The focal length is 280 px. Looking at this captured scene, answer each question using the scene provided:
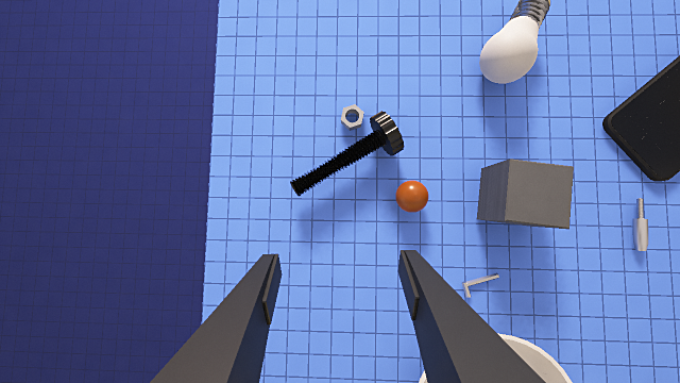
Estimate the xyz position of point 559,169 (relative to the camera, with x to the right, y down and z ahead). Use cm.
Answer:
(16.3, -1.6, 20.5)

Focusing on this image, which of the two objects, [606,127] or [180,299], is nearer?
[606,127]

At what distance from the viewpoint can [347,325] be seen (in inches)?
9.71

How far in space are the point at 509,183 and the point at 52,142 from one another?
1.563 m

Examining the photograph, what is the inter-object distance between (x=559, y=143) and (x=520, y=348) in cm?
18.2

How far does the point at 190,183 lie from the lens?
1.066 metres

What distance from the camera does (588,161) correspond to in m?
0.251

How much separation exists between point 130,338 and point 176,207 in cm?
51.1

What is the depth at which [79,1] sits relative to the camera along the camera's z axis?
3.738ft

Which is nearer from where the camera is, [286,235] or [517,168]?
[517,168]

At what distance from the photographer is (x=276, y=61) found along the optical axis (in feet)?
0.877

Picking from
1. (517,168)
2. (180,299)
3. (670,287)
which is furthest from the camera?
(180,299)

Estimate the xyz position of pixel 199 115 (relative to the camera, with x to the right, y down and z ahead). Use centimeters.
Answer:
(-55.4, -29.9, 108.6)

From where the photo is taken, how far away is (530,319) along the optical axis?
24.2 centimetres

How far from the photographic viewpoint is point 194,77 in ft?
3.603

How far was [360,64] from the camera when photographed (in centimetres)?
26.4

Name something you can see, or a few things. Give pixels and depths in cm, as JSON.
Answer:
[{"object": "ball", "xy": [411, 196], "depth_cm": 22.6}, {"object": "hex key", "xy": [477, 281], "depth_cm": 24.2}, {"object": "nut", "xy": [355, 111], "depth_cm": 25.4}, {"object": "bolt", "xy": [355, 152], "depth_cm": 23.4}, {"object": "bulb", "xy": [514, 44], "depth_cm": 21.8}, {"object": "plug", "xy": [640, 228], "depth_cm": 23.7}]
